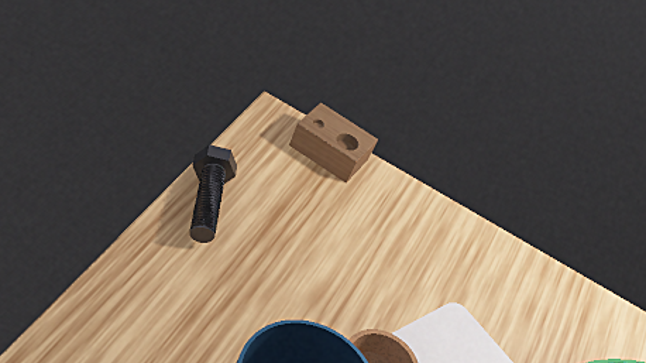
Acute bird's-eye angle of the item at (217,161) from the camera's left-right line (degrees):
88
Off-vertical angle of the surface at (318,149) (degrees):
0
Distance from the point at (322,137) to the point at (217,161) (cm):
10.3
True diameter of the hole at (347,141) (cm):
2.0
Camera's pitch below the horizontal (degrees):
43
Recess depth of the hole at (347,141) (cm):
0.9
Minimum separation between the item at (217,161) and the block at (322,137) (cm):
7.2
